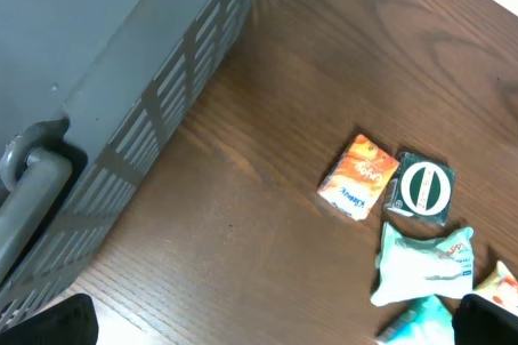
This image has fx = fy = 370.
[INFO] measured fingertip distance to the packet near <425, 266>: 0.314 meters
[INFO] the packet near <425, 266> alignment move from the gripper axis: right by 0.151 meters, then down by 0.161 meters
